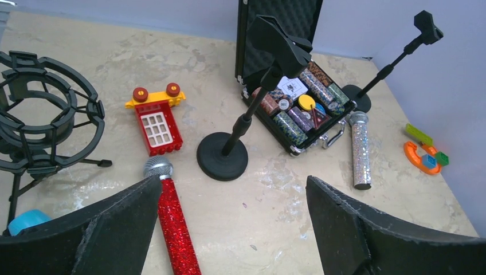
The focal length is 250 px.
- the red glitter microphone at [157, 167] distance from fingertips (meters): 0.303
